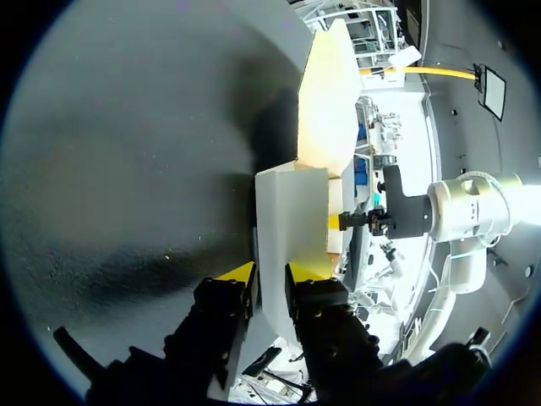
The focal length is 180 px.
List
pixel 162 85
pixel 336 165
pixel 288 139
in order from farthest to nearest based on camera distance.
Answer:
pixel 336 165
pixel 288 139
pixel 162 85

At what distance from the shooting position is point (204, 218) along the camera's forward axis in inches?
4.49

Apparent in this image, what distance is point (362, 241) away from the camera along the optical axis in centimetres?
123.2

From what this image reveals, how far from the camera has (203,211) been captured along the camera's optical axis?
0.113 metres

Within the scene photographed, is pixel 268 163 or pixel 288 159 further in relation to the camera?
pixel 288 159

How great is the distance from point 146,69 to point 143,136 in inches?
1.80

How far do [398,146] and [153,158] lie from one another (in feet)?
17.046

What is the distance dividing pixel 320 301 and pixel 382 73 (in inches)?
44.88

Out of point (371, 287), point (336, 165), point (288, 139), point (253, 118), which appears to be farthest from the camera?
point (371, 287)

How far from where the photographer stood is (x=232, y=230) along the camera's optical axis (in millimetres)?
136

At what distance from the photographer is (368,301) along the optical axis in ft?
4.696

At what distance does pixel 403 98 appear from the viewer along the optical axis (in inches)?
127.09

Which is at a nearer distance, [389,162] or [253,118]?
[253,118]

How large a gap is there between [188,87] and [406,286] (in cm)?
176.8

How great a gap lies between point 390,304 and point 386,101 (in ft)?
15.715

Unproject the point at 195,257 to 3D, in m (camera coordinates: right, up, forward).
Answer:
(-0.051, -0.040, 0.107)

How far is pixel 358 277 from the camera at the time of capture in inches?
52.50

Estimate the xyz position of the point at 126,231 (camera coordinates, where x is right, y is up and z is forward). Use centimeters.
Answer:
(-7.6, -1.7, 6.9)

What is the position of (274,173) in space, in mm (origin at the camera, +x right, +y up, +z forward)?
(1, 16, 114)

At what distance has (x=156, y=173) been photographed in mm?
85

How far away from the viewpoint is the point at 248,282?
88mm

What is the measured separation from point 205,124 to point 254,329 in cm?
20.3

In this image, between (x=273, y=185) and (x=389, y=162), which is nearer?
(x=273, y=185)
